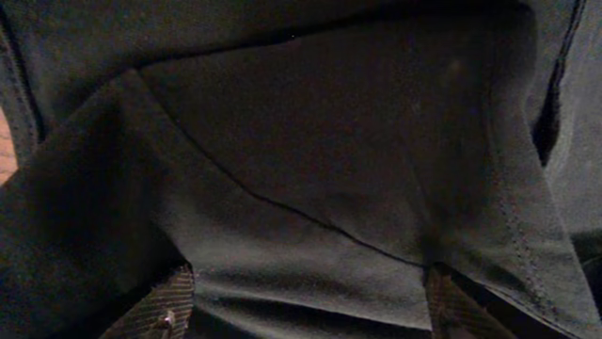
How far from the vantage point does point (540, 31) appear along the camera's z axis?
78mm

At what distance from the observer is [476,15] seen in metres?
0.077

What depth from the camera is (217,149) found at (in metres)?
0.087

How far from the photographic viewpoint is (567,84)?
0.086 m

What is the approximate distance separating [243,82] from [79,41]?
0.129ft

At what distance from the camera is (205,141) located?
86 mm

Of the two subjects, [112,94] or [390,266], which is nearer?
[112,94]

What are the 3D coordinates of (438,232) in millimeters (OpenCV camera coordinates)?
(45, 20, 101)

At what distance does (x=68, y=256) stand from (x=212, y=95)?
2.55 inches

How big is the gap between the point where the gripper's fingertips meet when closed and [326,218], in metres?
0.020

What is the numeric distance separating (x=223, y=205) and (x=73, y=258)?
4.7 cm

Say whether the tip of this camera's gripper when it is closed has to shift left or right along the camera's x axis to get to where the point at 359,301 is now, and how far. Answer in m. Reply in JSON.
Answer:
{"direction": "right", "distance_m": 0.021}

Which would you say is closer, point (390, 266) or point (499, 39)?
point (499, 39)

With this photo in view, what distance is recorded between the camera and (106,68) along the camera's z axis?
0.250ft

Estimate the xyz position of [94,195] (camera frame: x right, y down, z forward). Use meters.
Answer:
(-0.059, 0.007, 0.086)

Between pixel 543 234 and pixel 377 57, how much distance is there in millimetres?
82

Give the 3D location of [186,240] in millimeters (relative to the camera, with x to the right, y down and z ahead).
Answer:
(-36, 22, 94)

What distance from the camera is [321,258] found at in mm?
102

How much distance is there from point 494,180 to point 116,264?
4.69 inches

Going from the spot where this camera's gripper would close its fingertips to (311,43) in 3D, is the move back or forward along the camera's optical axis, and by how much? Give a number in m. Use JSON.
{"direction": "back", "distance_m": 0.018}

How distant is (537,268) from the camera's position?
10.5 centimetres

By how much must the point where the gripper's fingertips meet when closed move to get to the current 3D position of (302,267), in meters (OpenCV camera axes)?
(0.001, -0.001, 0.007)

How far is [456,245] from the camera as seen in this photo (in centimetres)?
10.2

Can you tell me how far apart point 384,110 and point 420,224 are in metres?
0.041
